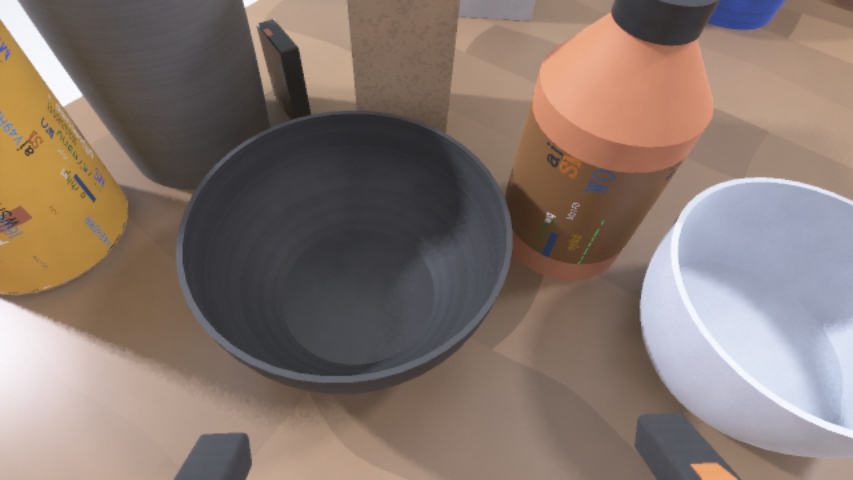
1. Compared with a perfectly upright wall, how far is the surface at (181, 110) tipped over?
2 degrees
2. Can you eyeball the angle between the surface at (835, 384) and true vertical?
90 degrees
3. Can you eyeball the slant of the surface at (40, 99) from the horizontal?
90 degrees
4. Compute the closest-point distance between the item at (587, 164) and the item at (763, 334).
11 mm
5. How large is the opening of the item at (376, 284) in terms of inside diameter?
119 mm
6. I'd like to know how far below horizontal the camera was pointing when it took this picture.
55 degrees
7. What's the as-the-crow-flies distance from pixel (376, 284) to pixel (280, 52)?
129 mm
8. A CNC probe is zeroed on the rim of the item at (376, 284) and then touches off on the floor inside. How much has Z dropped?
55 mm
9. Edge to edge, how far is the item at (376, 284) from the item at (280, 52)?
59 mm
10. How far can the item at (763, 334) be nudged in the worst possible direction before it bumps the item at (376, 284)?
59 mm
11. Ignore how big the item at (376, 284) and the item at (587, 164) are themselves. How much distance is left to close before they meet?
18 mm
